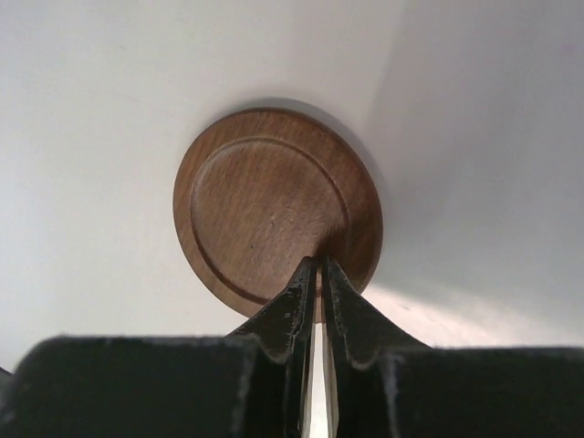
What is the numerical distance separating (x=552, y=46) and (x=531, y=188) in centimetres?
4.2

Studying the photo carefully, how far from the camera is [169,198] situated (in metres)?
0.179

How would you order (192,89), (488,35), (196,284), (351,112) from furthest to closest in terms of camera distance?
(196,284)
(192,89)
(351,112)
(488,35)

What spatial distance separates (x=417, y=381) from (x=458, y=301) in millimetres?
119

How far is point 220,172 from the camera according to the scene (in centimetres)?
15.7

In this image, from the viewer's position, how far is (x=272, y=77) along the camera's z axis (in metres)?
0.144

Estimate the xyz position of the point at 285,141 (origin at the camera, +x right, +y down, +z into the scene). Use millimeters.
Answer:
(-2, -28, 142)

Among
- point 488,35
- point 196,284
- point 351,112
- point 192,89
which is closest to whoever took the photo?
point 488,35

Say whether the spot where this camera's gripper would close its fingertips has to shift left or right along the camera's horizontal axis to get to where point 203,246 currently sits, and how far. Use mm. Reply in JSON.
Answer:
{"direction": "left", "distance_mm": 48}

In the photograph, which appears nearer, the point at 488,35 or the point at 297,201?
the point at 488,35

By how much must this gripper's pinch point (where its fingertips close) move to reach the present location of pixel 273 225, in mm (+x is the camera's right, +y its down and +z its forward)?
(-18, -14, 4)

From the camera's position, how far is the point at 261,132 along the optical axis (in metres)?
0.145

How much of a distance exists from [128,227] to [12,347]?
14.5 centimetres

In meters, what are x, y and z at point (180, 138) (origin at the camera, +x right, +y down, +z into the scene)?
(-0.046, -0.034, 0.168)

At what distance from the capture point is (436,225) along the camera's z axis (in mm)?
135

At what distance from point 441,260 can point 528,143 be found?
0.048 meters

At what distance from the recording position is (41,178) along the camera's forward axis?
8.19 inches

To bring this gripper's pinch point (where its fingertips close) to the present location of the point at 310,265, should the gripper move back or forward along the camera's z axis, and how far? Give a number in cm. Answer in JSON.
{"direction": "back", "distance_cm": 1.8}

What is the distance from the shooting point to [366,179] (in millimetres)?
138

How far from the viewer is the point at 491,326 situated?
0.447 ft

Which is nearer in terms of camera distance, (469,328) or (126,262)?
(469,328)

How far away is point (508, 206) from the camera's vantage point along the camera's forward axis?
123 millimetres

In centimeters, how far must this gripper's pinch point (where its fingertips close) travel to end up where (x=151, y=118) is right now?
9.4

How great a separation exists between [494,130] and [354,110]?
0.046 m

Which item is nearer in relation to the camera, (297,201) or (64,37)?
(297,201)

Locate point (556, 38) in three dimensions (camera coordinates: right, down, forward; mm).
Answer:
(76, -52, 106)

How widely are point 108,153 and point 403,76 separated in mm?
135
